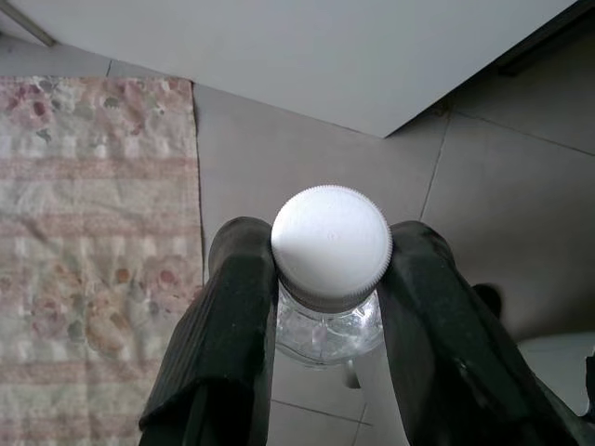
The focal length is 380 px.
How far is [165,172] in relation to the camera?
63.0 cm

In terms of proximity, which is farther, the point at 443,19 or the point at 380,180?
the point at 380,180

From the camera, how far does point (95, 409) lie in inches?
24.91

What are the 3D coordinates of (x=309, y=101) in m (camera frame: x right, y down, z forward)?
(0.016, -0.182, 0.562)

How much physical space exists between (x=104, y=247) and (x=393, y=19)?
22.13 inches

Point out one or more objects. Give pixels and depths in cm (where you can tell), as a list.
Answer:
- tiled floor [502,204]
- patterned rug [84,232]: 62.7 cm
- clear bottle [325,334]
- white cap [332,236]: 8.0 cm

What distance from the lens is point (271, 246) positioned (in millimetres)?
85

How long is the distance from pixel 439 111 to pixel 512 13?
1.399ft

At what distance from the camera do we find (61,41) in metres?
0.61

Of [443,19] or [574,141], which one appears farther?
[574,141]

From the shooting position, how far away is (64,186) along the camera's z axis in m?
0.62

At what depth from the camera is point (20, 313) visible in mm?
624

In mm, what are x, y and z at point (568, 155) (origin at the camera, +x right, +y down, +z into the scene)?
(489, -122, 672)

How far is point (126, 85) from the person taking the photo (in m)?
0.62

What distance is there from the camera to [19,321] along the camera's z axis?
2.047ft

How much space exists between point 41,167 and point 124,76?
205mm

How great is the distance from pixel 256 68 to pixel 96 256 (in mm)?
410

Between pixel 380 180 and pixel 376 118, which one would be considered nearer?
pixel 376 118
